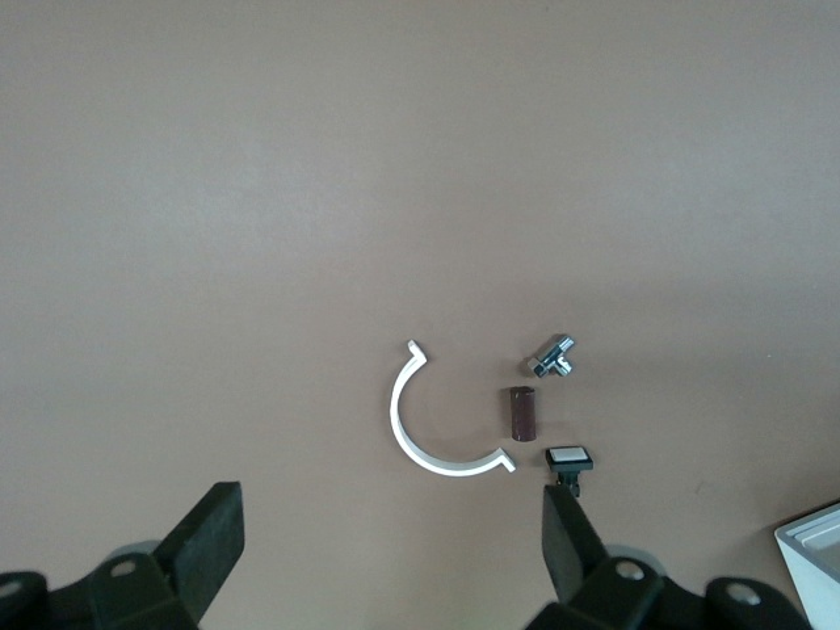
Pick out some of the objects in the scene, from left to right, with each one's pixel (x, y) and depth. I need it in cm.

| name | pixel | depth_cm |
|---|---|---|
| white curved plastic part | [498, 457] | 61.5 |
| dark brown cylinder | [523, 411] | 60.1 |
| shiny metal connector | [553, 358] | 59.7 |
| black plastic part | [567, 471] | 61.0 |

